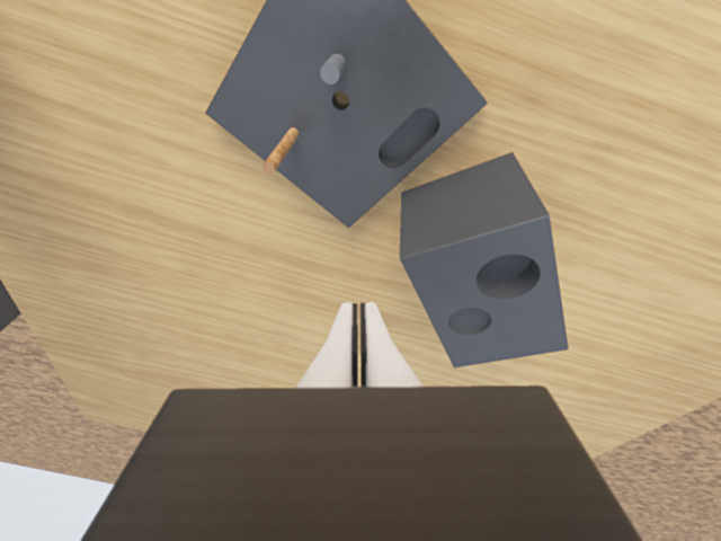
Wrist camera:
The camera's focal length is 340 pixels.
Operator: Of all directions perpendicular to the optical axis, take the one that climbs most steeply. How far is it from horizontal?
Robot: 42 deg
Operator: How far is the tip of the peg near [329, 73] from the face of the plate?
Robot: 2.2 centimeters
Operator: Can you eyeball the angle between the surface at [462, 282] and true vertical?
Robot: 90 deg
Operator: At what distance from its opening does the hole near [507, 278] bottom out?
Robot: 1.6 centimeters
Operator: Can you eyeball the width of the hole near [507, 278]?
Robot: 3.1 centimeters
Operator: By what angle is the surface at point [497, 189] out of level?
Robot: 90 deg
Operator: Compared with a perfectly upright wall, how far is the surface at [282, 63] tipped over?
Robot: 90 deg
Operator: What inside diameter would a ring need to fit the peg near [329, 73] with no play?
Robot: 0.9 centimeters
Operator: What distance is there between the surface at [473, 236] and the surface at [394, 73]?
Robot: 9.2 centimeters
